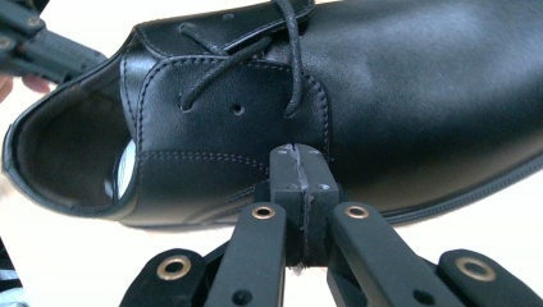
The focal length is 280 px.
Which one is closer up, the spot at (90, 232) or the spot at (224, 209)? The spot at (224, 209)
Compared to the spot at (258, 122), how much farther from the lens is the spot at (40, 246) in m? 0.148m
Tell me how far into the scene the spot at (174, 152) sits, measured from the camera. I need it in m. 0.106m
